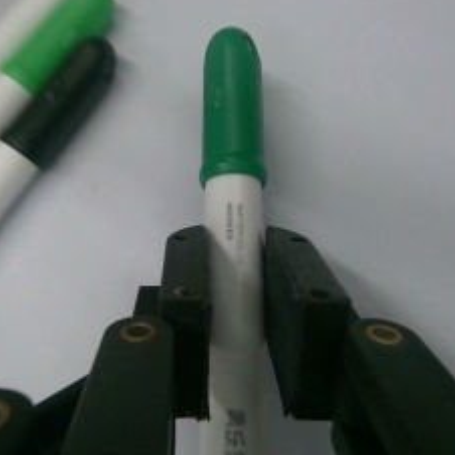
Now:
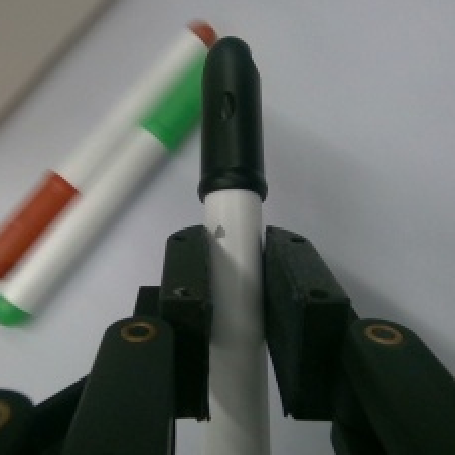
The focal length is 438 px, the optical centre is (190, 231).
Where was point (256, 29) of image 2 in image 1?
out of view
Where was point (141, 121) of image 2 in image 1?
[2, 66]
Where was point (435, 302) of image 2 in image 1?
[338, 259]
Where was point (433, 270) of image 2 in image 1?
[336, 223]
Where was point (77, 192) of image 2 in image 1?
out of view
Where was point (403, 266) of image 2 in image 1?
[303, 220]
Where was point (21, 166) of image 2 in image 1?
out of view
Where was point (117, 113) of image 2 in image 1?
out of view
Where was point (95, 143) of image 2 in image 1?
out of view
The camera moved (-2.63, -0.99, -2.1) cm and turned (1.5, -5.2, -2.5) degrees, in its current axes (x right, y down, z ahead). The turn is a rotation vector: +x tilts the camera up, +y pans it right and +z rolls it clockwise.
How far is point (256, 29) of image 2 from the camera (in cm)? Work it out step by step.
Match in image 1: out of view, so can't triangulate
Depth by eye ≈ 18.7 cm
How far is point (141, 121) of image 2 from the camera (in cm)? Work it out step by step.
Match in image 1: (2, 66)
Lens distortion: small
Without the rotation = (2, 66) rotated by (-1.5, 5.2, 2.5) degrees = (56, 77)
Disparity in x = 56 - 141 = -85 px
Pixels from centre = 56 - 190 = -134 px
Depth = (focal length * move right - pixels from centre * move ahead) / disparity = (438 * (-2.63) - (-134) * (-2.1)) / (-85) = (-1151.94 - 281.4) / (-85) = -1433.34 / (-85) = 16.9 cm
